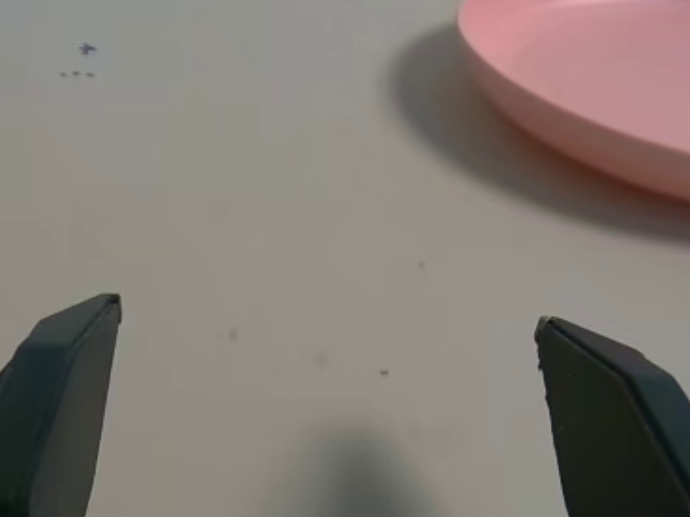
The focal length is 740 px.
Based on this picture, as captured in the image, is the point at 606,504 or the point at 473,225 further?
the point at 473,225

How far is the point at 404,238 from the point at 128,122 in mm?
107

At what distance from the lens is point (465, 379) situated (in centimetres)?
17.3

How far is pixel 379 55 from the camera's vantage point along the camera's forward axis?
0.292 m

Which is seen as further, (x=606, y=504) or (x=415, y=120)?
(x=415, y=120)

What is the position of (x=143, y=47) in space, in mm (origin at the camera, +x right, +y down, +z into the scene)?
(-81, -84, 293)

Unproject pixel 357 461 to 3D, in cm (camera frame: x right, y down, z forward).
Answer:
(0.2, 4.2, 15.4)

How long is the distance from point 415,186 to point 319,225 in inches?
1.38

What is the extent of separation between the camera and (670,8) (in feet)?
1.047

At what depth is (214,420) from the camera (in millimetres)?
161

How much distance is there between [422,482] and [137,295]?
8.8 centimetres

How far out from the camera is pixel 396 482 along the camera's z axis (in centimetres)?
15.0

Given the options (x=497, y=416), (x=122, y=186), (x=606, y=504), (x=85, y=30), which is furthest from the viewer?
(x=85, y=30)

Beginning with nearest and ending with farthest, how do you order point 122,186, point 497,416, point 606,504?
point 606,504 < point 497,416 < point 122,186

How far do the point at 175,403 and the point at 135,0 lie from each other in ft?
0.742

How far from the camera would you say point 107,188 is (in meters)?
0.222

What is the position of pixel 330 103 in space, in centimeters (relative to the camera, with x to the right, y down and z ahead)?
(-0.5, -5.4, 26.5)

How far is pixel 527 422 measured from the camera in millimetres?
164

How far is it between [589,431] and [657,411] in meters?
0.014

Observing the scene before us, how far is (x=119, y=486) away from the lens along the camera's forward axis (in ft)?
0.482

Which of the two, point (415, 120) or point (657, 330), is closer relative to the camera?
point (657, 330)

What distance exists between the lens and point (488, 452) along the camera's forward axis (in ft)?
0.516

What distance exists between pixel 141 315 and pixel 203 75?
125 mm
